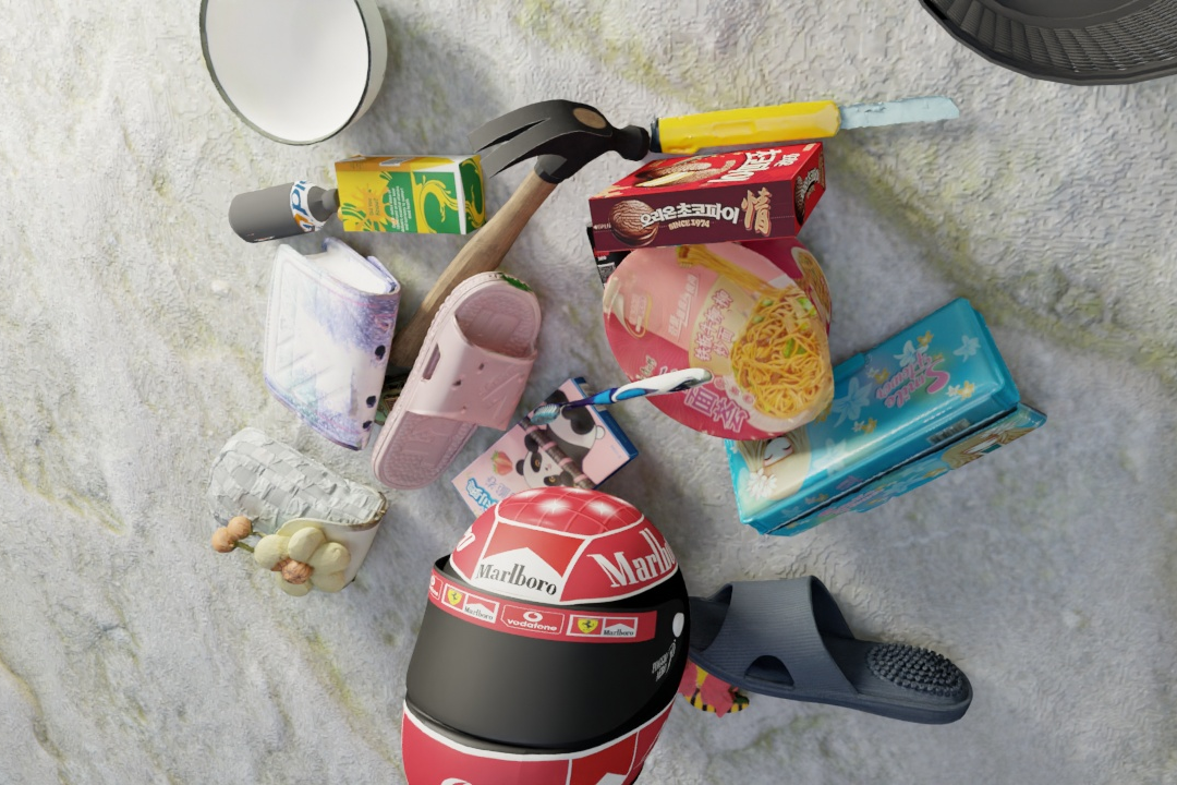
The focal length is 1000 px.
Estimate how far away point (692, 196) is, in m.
0.685
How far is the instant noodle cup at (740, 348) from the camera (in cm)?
75.6
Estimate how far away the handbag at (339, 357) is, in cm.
88.9
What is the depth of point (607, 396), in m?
0.786
